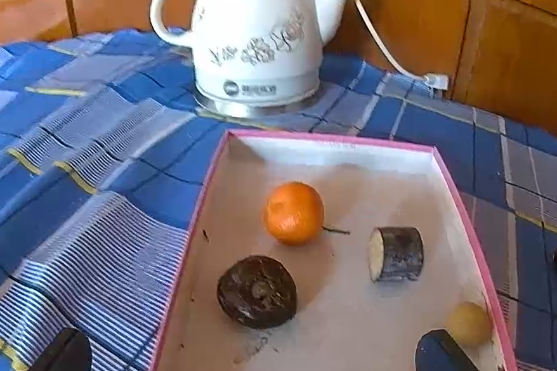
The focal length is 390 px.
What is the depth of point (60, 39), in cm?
75.7
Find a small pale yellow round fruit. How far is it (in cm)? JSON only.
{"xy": [469, 323], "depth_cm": 19.5}
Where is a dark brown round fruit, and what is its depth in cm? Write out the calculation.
Pixel: (257, 292)
Opposite edges: (222, 311), (291, 277)
Span in the image = sqrt((291 - 222)^2 + (311 - 277)^2) = 77 px
Actual span: about 4.3 cm
Distance = focal length * actual span / span in the image = 390 * 4.3 / 77 = 21.8 cm
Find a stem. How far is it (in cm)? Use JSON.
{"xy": [337, 231], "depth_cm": 27.8}
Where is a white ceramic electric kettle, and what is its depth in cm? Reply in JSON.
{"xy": [253, 28], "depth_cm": 35.6}
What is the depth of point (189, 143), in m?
0.37
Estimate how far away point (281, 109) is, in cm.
41.6
